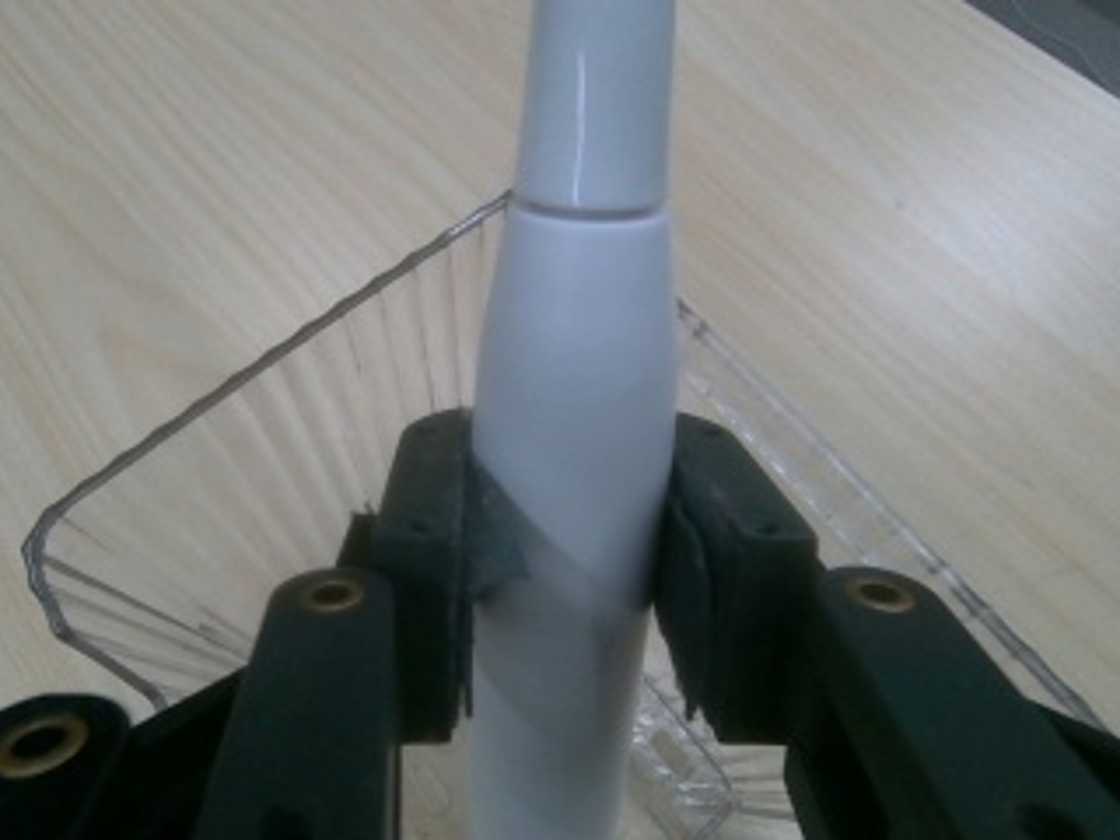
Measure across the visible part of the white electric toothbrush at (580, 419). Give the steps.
True size ≈ 2.3 cm
Endpoints: (474, 419), (673, 420)
Size in the image = √((673 − 474)² + (420 − 419)²) = 199 px
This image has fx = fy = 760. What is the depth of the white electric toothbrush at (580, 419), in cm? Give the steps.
Distance = focal length × true size / size in the image = 760 × 2.3 / 199 = 8.8 cm
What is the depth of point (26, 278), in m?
0.243
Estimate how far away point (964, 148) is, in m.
0.274
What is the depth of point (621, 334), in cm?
8.0
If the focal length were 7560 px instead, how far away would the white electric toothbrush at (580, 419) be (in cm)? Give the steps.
Distance = focal length × true size / size in the image = 7560 × 2.3 / 199 = 87.4 cm
